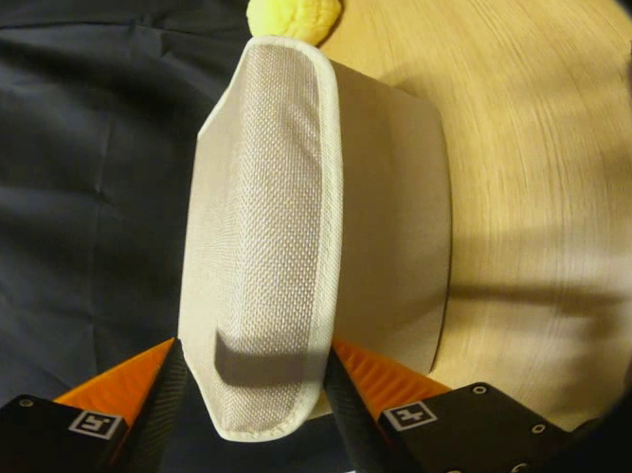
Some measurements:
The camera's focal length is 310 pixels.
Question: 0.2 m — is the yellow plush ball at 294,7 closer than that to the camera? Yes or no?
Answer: No

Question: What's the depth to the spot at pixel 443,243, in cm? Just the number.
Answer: 23.3

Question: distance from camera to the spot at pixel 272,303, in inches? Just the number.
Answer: 4.8

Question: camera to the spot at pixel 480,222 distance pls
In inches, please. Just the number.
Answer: 8.7

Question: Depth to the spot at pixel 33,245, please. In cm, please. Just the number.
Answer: 54.6

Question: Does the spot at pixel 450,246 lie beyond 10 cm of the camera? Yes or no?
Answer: Yes

